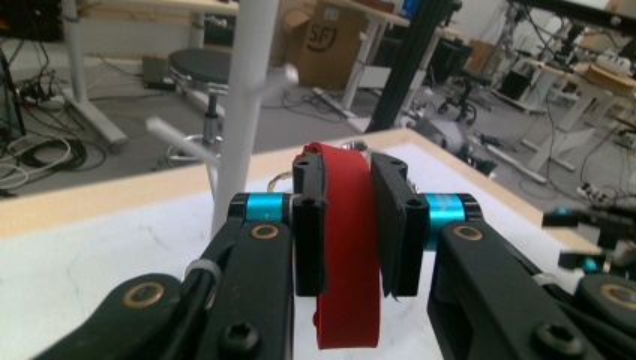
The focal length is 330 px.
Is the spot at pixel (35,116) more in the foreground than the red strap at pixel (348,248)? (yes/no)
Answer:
no
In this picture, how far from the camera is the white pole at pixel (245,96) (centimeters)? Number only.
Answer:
19.2
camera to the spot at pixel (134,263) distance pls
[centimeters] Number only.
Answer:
29.0
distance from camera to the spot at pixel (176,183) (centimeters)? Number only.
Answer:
40.2
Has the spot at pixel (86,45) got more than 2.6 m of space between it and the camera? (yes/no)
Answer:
no
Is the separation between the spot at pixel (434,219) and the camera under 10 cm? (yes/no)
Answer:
yes
